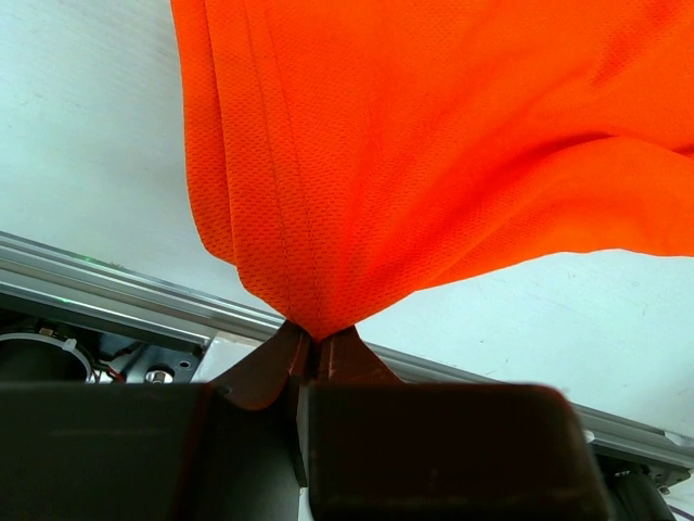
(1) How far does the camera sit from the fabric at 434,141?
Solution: roughly 18.8 centimetres
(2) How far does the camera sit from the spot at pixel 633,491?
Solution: roughly 47.2 centimetres
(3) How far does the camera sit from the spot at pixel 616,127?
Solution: roughly 20.7 centimetres
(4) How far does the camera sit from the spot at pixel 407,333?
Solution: roughly 31.8 centimetres
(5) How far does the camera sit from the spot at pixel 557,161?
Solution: roughly 20.0 centimetres
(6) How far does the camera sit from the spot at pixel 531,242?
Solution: roughly 21.8 centimetres
